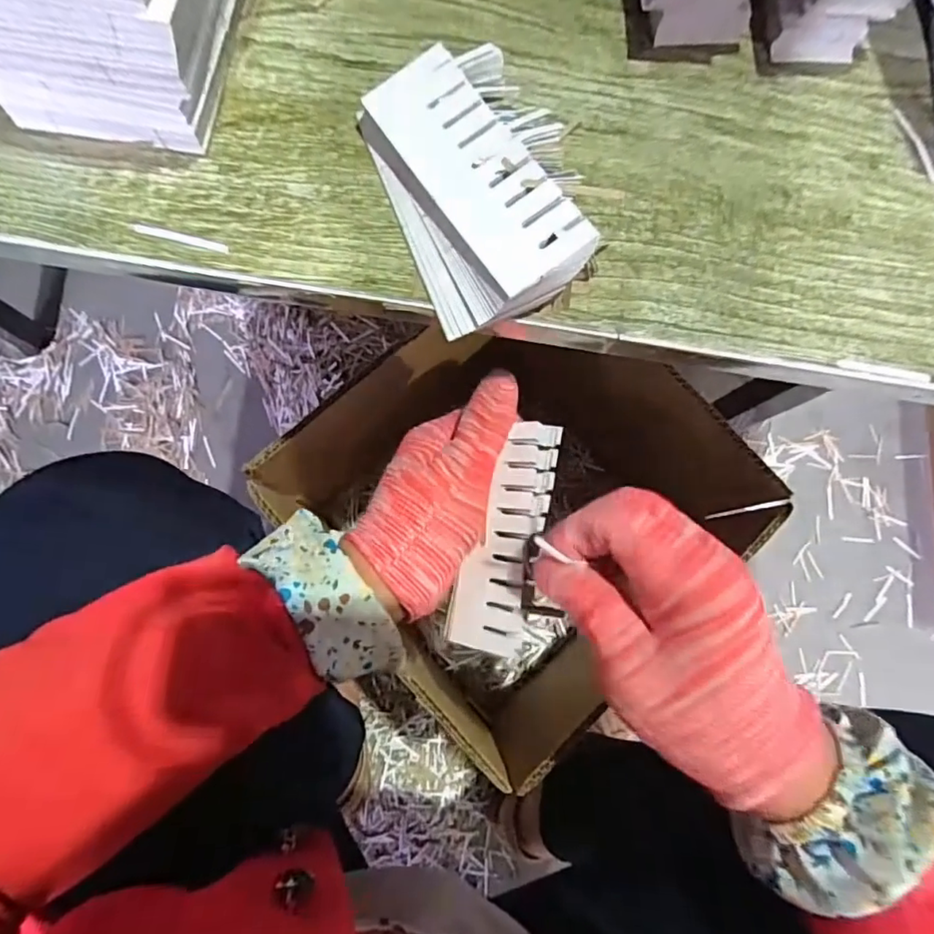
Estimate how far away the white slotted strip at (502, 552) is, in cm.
28.3
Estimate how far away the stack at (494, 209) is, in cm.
23.1
